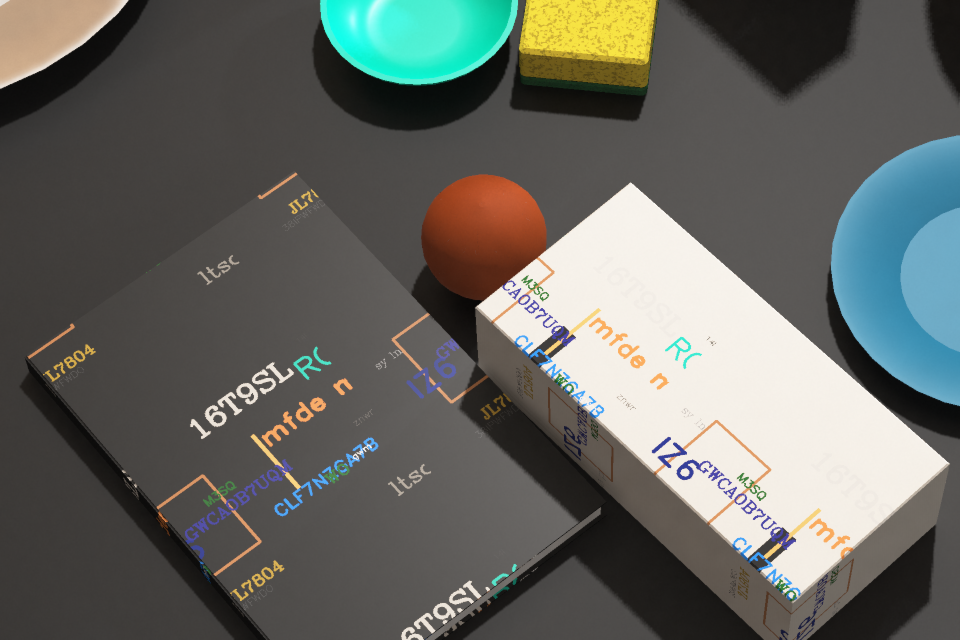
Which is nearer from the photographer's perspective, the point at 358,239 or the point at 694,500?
the point at 694,500

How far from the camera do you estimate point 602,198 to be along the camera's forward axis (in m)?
1.417

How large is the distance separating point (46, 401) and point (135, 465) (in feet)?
0.202

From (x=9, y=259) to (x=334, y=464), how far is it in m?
0.194

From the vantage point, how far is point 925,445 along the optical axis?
128.2cm

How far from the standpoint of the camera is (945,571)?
4.321ft

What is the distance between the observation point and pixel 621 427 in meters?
1.291

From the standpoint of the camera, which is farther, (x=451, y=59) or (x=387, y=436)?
(x=451, y=59)

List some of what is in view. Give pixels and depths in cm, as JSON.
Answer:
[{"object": "box", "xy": [709, 417], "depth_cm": 129.2}]

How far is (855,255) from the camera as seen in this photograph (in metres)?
1.383

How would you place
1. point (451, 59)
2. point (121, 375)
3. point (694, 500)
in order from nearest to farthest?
point (694, 500) < point (121, 375) < point (451, 59)

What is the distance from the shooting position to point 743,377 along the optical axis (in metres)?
1.301

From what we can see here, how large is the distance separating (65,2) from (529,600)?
38.3 cm

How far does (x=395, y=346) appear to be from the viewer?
1.364 m

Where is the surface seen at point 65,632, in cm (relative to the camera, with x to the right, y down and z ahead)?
(-17.9, 13.5, 131.5)

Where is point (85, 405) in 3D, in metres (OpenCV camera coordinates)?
(-0.175, 0.038, 1.354)

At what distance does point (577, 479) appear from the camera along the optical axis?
132.8 centimetres

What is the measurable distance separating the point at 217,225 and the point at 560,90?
17.9 cm
